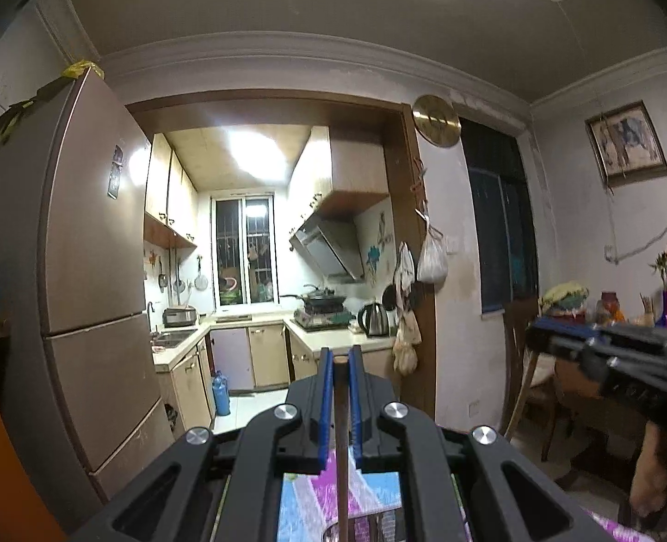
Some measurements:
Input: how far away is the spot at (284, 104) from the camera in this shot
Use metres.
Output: Roughly 1.25 metres from the viewpoint.
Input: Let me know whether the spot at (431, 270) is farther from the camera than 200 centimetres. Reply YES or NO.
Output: NO
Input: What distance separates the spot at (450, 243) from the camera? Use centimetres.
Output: It's 141 centimetres away.
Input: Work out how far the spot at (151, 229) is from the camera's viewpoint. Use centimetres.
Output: I'd estimate 186 centimetres.
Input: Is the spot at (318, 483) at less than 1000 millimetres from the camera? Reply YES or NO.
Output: YES
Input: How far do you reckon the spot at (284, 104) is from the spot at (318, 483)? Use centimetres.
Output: ~153 centimetres
